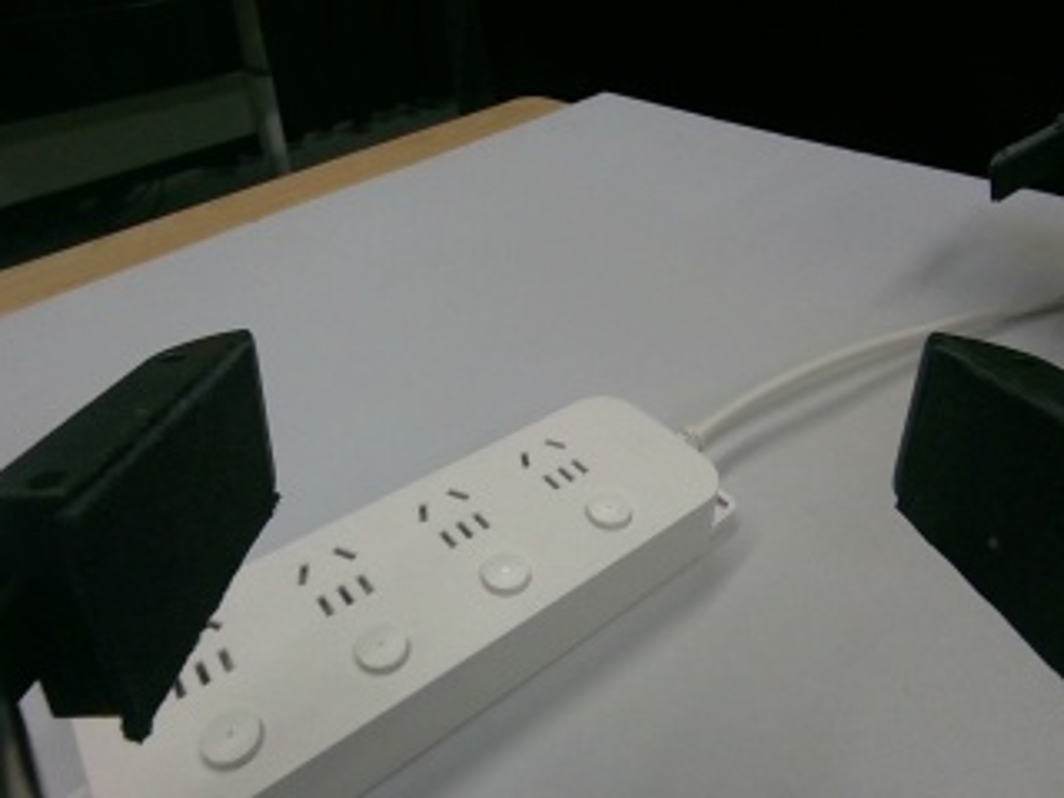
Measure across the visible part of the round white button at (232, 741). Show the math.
Actual size ~ 1.5 cm
Opposite edges: (201, 741), (261, 741)
Size in pixels = 261 - 201 = 60 px
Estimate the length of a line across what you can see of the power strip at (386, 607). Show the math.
Actual size ~ 7.3 cm
Opposite edges: (330, 527), (466, 721)
Size in pixels = sqrt((466 - 330)**2 + (721 - 527)**2) = 237 px
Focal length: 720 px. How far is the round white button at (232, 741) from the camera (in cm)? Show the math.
Depth = focal length * actual size / size in pixels = 720 * 1.5 / 60 = 18.0 cm
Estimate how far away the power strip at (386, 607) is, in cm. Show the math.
Depth = focal length * actual size / size in pixels = 720 * 7.3 / 237 = 22.2 cm
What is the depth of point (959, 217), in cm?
49.7
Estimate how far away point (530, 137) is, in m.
0.635
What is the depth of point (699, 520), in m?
0.247
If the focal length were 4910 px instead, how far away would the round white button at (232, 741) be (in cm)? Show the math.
Depth = focal length * actual size / size in pixels = 4910 * 1.5 / 60 = 122.8 cm
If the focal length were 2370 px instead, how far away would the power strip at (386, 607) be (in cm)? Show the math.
Depth = focal length * actual size / size in pixels = 2370 * 7.3 / 237 = 73.0 cm
